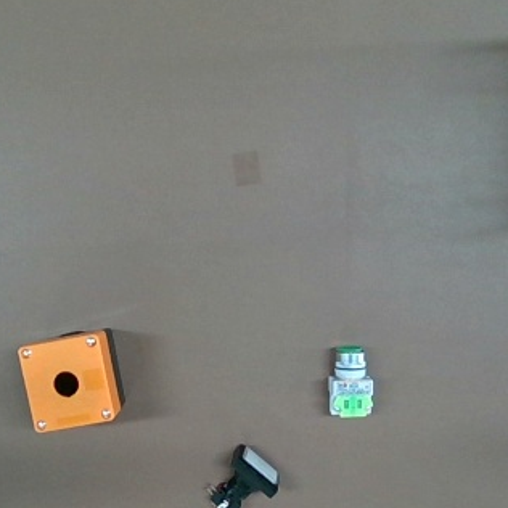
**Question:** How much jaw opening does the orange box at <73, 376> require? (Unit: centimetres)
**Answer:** That'd be about 8.0 cm.

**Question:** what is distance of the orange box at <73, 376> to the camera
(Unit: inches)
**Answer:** 21.5 in.

